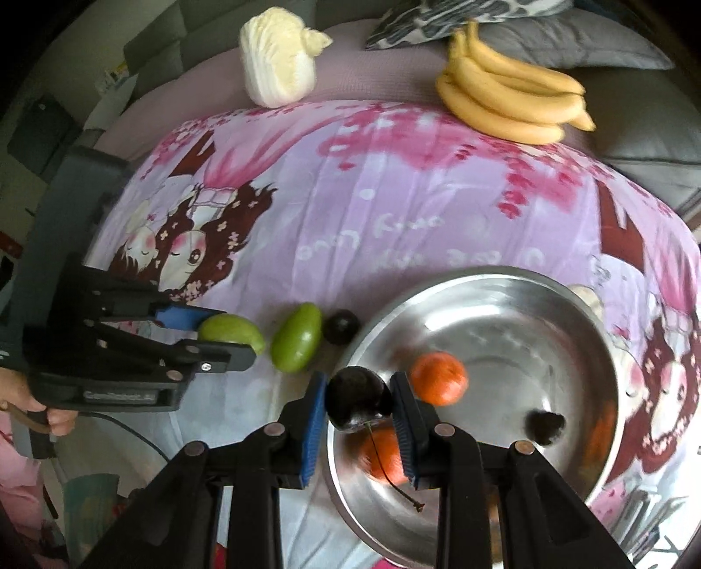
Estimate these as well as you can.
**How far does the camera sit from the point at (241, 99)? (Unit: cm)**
around 37.2 centimetres

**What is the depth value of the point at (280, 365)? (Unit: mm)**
around 193 millimetres

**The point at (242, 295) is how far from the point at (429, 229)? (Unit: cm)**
around 18.0 centimetres

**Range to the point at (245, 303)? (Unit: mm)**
around 237 millimetres

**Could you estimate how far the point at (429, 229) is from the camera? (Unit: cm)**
around 22.0 centimetres

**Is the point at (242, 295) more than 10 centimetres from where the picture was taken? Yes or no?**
yes

